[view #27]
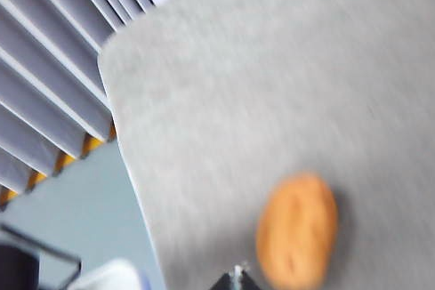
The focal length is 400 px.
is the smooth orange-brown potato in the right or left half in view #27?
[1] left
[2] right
[2]

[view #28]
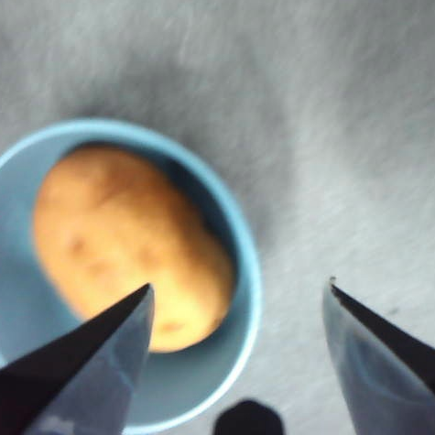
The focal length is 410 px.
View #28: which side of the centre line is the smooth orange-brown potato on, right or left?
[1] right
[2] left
[2]

